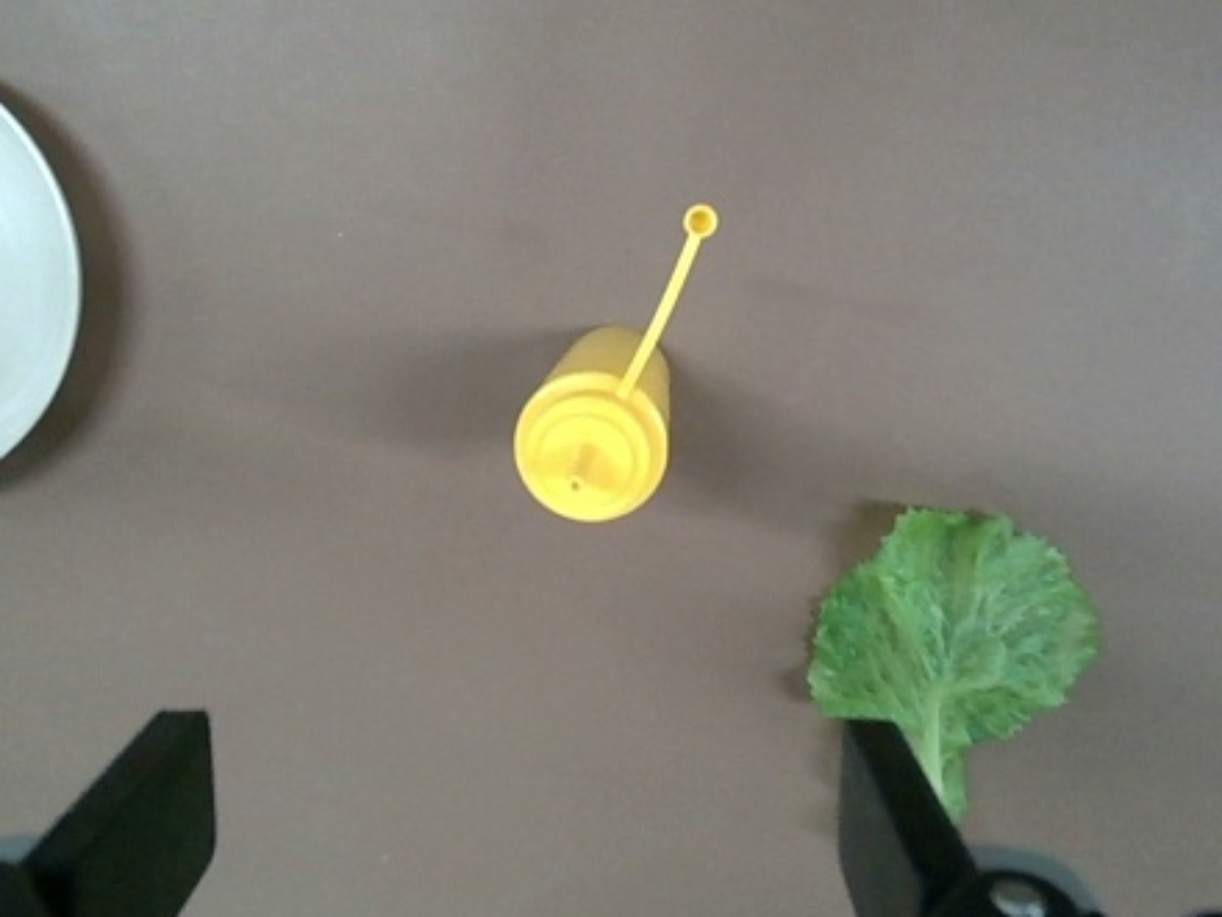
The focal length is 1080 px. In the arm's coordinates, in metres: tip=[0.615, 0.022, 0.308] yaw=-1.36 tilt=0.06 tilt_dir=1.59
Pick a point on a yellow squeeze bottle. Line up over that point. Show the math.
Yellow squeeze bottle: pixel (590, 437)
Going straight down, the gripper lands at: (593, 499)
Gap right in the image ≈ 0.000 m
Gap up in the image ≈ 0.017 m
Image right, in the arm's axes = (cos(yaw), sin(yaw)) = (cos(-1.36), sin(-1.36)) = (0.209, -0.978)
Image up, in the arm's axes = (-sin(yaw), cos(yaw)) = (0.978, 0.209)
Move = gap right * image right + gap up * image up = 0.000 * (0.209, -0.978) + 0.017 * (0.978, 0.209) = (0.017, 0.004) m
Goal = tip + move = (0.615, 0.022) + (0.017, 0.004) = (0.632, 0.026) m
Length of the move = sqrt(0.017^2 + 0.004^2) = 0.017 m
Lined up before moving (within 0.02 m)? 0.017 < 0.02, so yes
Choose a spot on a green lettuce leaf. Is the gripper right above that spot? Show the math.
Green lettuce leaf: pixel (962, 632)
Going straight down, the gripper lands at: (593, 499)
Gap right in the image ≈ 0.148 m
Gap up in the image ≈ -0.093 m
Image right, in the arm's axes = (cos(yaw), sin(yaw)) = (cos(-1.36), sin(-1.36)) = (0.209, -0.978)
Image up, in the arm's axes = (-sin(yaw), cos(yaw)) = (0.978, 0.209)
Move = gap right * image right + gap up * image up = 0.148 * (0.209, -0.978) + (-0.093) * (0.978, 0.209) = (-0.060, -0.164) m
Goal = tip + move = (0.615, 0.022) + (-0.060, -0.164) = (0.555, -0.142) m
Length of the move = sqrt((-0.060)^2 + (-0.164)^2) = 0.175 m
Lined up (within 0.02 m)? 0.175 >= 0.02, so no
